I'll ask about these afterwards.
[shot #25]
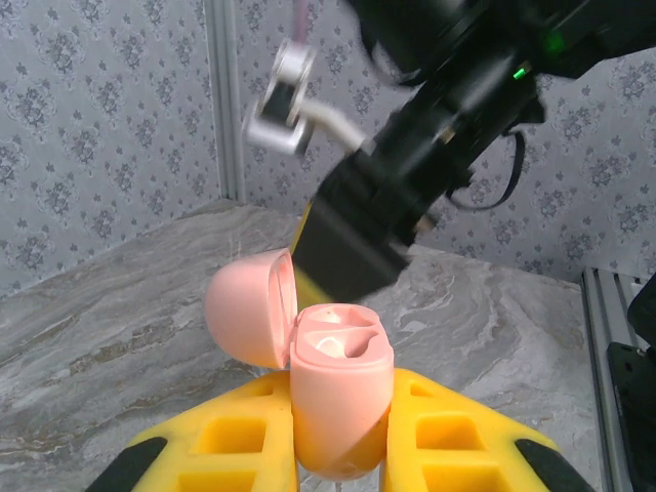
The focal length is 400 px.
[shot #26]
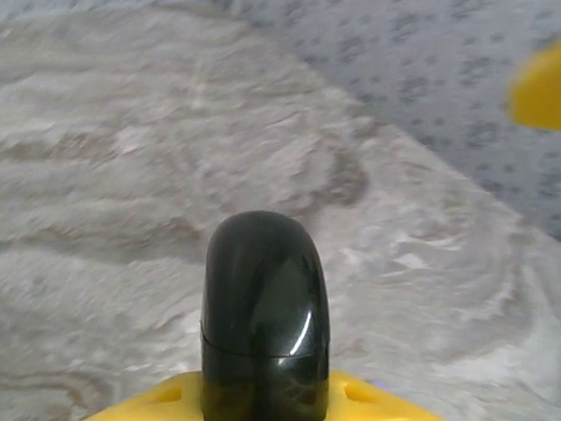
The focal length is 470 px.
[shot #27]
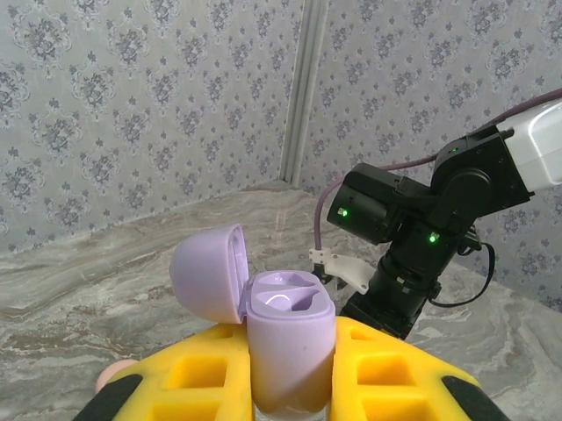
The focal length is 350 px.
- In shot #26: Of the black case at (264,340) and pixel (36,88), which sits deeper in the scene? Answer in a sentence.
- Pixel (36,88) is further away.
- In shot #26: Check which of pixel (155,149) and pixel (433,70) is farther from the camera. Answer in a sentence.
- It would be pixel (433,70).
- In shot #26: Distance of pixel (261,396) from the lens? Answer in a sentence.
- The camera is 6.6 cm from pixel (261,396).
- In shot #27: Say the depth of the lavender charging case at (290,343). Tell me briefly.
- Maybe 7.2 cm.
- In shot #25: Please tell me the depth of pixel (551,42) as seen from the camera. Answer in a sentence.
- The depth is 19.0 cm.
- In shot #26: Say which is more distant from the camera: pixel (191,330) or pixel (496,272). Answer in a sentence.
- That would be pixel (496,272).
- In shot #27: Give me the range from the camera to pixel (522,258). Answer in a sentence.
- The camera is 65.3 cm from pixel (522,258).
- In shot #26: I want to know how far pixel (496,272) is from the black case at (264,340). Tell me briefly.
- 50.4 cm or so.
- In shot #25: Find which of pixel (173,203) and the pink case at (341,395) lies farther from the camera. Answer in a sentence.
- Pixel (173,203) is farther.
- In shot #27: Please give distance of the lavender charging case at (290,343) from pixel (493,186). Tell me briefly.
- ~24.7 cm
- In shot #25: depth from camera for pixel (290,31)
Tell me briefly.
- Roughly 76.2 cm from the viewpoint.
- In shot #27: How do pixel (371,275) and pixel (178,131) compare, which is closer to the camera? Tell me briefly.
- Pixel (371,275), by the look of it.
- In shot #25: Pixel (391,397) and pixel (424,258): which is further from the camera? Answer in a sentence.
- The farther one is pixel (424,258).
